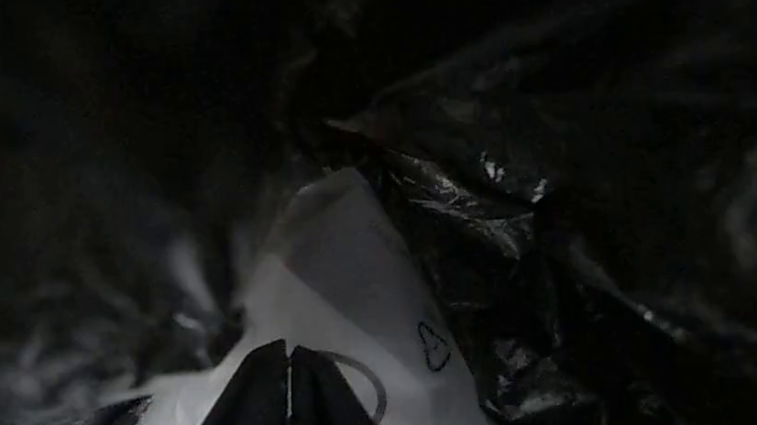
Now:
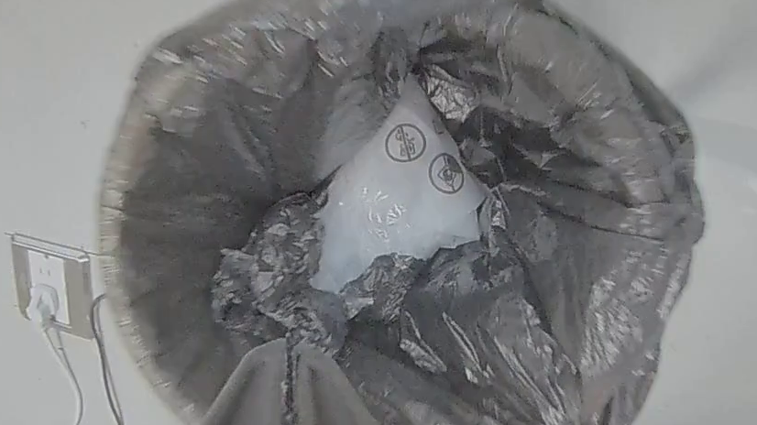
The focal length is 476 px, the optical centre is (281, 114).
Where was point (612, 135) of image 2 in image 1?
moved
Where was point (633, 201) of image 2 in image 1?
moved
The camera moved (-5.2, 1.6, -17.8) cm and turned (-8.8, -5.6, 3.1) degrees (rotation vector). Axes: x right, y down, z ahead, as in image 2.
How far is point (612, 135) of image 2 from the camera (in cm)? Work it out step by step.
Match in image 1: it moved, so can't triangulate
Estimated depth ≈ 14.1 cm
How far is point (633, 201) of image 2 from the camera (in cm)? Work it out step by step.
Match in image 1: it moved, so can't triangulate
Estimated depth ≈ 14.2 cm
